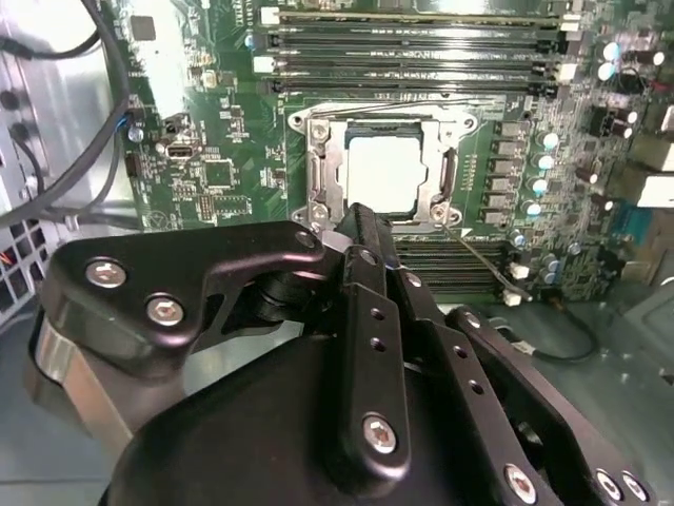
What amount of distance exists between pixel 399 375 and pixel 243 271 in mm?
41

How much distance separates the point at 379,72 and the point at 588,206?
155mm

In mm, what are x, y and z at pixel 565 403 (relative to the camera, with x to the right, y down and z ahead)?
(54, 36, 97)

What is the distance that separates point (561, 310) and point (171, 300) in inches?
10.64

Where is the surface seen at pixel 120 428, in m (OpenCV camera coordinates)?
(-0.032, 0.027, 0.062)

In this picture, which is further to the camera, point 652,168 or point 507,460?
point 652,168

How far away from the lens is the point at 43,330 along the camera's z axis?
0.232ft

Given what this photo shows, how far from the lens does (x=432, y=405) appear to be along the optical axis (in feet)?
0.276

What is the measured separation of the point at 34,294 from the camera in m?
0.250

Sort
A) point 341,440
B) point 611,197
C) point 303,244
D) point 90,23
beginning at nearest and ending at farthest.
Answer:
point 341,440 → point 303,244 → point 90,23 → point 611,197

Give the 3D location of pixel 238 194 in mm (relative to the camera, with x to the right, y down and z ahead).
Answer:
(-57, -33, 246)

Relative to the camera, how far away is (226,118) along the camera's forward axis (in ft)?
0.742

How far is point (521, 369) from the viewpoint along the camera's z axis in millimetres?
105

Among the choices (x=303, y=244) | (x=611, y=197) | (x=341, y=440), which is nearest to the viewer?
(x=341, y=440)

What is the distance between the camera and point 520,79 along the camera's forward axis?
21.9 cm

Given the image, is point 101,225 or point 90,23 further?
point 101,225

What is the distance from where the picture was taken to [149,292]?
7.1 cm

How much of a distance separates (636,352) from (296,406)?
9.14 inches

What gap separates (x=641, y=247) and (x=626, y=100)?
0.293 feet

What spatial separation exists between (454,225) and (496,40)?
103mm

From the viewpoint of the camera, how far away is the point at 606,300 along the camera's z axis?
0.287 meters

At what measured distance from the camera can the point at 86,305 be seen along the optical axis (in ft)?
0.212

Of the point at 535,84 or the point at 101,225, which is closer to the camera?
the point at 535,84
